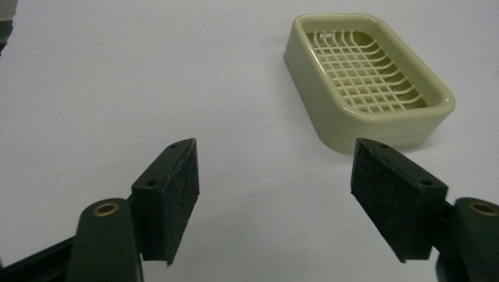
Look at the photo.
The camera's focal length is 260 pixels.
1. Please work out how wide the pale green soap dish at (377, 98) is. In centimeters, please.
I'd estimate 12.9 cm.
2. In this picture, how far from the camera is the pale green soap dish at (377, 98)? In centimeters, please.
18.6 cm from the camera.
